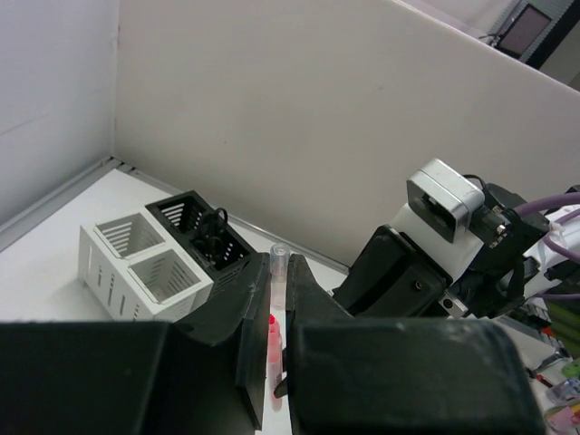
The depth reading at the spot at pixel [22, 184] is 647mm.
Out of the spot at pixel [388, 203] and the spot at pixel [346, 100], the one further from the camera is the spot at pixel [388, 203].
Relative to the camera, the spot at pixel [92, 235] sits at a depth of 514mm.
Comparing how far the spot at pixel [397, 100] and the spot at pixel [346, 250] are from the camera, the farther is the spot at pixel [346, 250].
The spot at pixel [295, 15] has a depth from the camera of 641mm.
